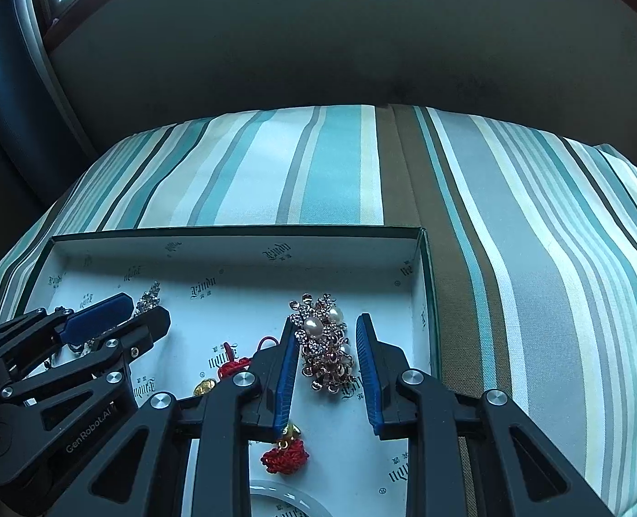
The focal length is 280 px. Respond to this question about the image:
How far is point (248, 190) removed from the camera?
8.49 inches

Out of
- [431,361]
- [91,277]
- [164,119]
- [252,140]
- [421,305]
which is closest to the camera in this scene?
[431,361]

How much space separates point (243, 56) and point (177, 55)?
163mm

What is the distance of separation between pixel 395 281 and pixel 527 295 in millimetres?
86

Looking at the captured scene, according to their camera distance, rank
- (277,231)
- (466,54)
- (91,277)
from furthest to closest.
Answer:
(466,54)
(91,277)
(277,231)

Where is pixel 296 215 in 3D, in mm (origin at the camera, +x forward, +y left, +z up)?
(195, 15, 30)

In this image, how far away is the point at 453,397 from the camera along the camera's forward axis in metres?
0.067

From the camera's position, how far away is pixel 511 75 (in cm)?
37.4

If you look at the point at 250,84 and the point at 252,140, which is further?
the point at 250,84

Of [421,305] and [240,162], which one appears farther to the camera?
[240,162]

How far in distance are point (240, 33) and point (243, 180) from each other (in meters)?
0.427

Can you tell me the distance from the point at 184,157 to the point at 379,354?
1.009 feet

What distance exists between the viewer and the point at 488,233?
0.173m

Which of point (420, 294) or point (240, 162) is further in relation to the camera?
point (240, 162)

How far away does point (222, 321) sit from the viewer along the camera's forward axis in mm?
152

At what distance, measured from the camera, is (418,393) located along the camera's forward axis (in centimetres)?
7.0

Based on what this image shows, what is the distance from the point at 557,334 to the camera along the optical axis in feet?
0.377

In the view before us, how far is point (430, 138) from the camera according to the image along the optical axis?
0.254 meters

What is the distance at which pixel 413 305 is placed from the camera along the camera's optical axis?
0.139m

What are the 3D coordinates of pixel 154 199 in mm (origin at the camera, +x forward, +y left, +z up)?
(234, 161, 57)

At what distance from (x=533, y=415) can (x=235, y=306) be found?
17.9 cm

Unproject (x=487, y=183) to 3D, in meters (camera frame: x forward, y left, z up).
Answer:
(0.209, -0.150, 0.067)

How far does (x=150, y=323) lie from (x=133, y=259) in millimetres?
79
